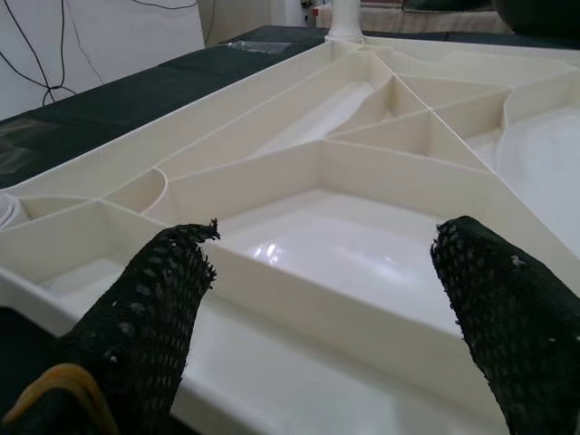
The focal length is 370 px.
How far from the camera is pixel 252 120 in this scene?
25.8cm

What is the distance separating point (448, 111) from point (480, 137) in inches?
1.47

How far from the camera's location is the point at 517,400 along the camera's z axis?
0.220 ft

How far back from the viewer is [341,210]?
0.207 m

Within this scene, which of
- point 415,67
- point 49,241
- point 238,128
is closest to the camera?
point 49,241

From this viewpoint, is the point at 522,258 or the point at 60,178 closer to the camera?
the point at 522,258

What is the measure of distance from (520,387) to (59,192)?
0.684 feet

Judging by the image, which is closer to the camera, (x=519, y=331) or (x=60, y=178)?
(x=519, y=331)

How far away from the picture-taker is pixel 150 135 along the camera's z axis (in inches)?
8.76

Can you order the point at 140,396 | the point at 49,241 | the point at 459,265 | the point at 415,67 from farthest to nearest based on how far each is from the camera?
the point at 415,67
the point at 49,241
the point at 459,265
the point at 140,396

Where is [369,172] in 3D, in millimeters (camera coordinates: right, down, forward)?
(45, -24, 206)

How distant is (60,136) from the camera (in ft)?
1.105

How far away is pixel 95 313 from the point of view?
0.204ft

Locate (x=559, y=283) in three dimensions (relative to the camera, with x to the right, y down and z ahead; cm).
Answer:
(5.0, 1.3, 6.8)

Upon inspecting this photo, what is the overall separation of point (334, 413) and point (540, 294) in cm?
7.9

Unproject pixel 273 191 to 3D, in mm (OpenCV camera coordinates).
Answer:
(-10, -13, 211)

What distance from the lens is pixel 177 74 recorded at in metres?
0.479

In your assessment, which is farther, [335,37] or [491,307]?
[335,37]

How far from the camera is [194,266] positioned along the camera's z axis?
88 millimetres

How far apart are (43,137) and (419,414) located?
0.373m

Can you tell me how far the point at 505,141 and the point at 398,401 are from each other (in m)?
0.207

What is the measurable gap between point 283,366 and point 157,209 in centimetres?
9.3

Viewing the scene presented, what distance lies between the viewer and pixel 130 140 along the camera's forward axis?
21.5cm
